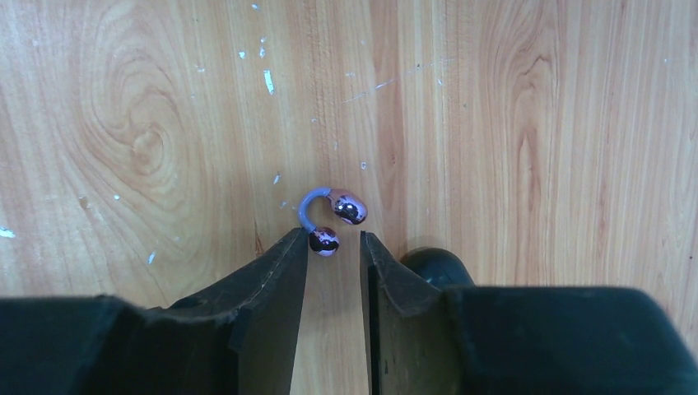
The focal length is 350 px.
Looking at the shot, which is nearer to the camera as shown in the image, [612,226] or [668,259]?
[612,226]

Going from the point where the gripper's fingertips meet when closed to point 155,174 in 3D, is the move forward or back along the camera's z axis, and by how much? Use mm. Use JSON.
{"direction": "back", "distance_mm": 25}

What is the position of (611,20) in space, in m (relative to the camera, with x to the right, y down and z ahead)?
(0.166, -0.109, 0.218)

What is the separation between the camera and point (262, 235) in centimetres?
14.5

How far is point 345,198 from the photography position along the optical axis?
0.150m

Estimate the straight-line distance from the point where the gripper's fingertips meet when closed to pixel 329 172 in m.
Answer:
0.028

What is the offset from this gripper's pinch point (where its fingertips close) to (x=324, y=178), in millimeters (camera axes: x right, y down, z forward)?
(-3, -25, 4)

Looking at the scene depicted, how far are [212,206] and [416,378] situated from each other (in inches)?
4.16

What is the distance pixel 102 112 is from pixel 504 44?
0.185 m

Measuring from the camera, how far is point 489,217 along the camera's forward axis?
0.201m

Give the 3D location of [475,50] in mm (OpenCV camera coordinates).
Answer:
(65, -73, 177)

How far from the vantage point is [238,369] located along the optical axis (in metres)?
0.062

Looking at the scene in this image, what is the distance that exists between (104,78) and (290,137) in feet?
0.214

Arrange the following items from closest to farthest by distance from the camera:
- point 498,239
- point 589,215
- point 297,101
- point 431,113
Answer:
point 297,101 < point 431,113 < point 498,239 < point 589,215

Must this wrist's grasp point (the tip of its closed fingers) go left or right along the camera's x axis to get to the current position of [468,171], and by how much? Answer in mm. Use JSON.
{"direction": "right", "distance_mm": 72}

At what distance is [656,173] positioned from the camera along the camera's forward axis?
272 millimetres

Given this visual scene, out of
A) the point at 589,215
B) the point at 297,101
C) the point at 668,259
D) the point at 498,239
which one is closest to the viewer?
the point at 297,101

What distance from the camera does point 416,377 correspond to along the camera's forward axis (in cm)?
5.1

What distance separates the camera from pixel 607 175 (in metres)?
0.245

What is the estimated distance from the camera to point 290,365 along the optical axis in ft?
0.385

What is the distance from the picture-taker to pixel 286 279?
0.356 ft

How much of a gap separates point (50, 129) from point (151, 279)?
59 millimetres

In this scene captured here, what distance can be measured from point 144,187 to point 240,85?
5.0 centimetres

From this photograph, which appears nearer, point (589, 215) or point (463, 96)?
point (463, 96)

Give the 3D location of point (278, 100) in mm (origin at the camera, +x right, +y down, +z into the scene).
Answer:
(-26, -37, 139)

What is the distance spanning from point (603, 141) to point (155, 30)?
0.874 feet

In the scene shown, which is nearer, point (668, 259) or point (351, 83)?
point (351, 83)
